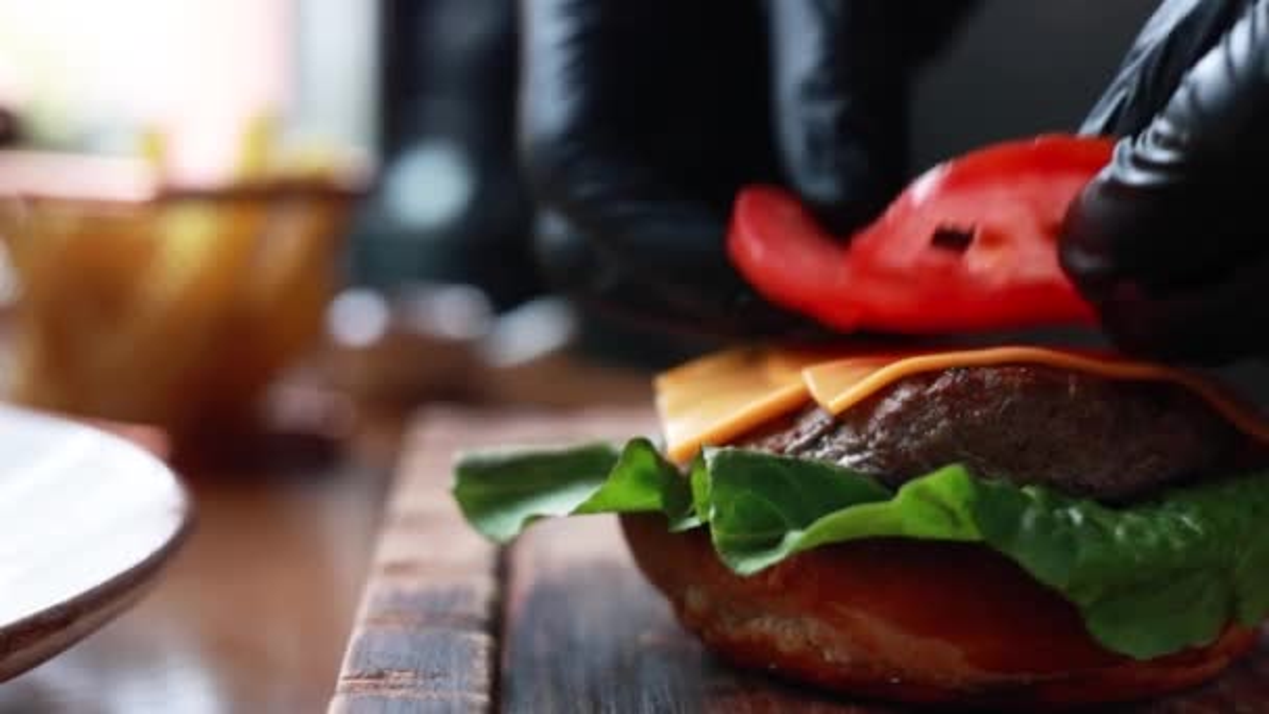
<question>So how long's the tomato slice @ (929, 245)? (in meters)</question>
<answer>It measures roughly 0.069 m.</answer>
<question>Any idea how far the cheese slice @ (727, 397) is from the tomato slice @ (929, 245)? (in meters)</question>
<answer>It's about 0.053 m.</answer>
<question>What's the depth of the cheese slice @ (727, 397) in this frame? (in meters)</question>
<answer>0.482 m or so.</answer>
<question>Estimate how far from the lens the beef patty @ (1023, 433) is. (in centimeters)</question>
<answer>The depth is 43.7 cm.</answer>
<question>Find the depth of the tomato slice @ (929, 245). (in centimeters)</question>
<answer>That's 45.4 cm.</answer>
